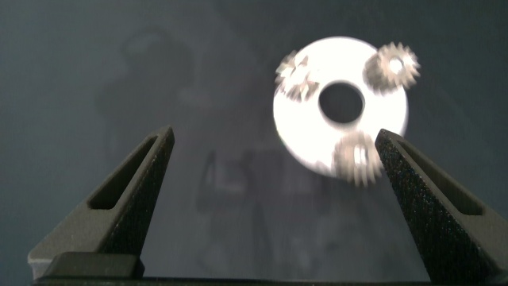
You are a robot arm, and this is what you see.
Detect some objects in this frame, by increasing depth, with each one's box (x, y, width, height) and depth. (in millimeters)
1. small metal gear: [275, 51, 43, 51]; 238 mm
2. small metal gear: [364, 42, 56, 49]; 239 mm
3. small metal gear: [333, 131, 50, 56]; 246 mm
4. white round disc: [273, 37, 135, 140]; 259 mm

